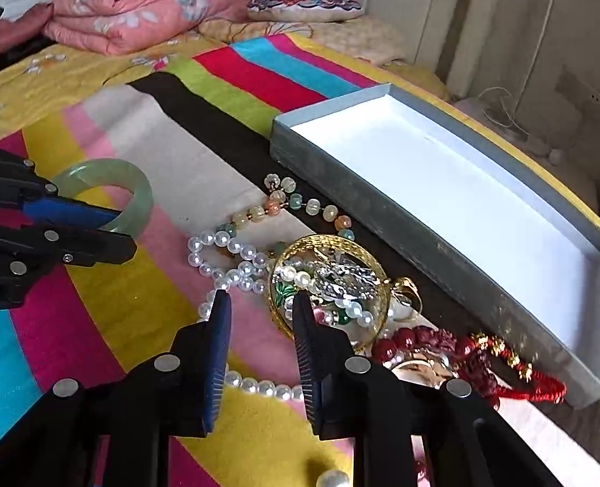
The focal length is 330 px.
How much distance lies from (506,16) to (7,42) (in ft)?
5.464

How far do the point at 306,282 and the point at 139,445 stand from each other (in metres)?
0.111

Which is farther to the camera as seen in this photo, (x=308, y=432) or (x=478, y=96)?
(x=478, y=96)

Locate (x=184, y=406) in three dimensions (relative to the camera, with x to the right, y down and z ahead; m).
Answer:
(-0.025, 0.038, 0.067)

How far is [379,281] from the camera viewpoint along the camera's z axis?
6.35 inches

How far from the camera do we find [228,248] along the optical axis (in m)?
0.177

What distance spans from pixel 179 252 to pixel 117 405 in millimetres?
123

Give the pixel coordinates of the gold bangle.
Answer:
[329,273]

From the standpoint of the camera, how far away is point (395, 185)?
0.239 metres

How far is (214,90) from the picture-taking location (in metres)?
0.306

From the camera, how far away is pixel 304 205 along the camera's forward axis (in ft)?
0.686

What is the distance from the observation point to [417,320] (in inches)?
6.61

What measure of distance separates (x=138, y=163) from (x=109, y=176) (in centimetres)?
2.9

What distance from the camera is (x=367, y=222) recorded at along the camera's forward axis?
199 mm

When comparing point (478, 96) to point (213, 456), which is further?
point (478, 96)

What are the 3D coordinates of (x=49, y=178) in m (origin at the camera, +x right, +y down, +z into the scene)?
(-0.184, -0.046, 0.192)

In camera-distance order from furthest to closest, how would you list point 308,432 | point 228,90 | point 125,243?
point 228,90 > point 125,243 > point 308,432

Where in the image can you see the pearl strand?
(236, 268)

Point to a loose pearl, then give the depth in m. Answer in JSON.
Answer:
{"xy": [331, 485], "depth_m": 0.104}

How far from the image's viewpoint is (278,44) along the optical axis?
16.54 inches
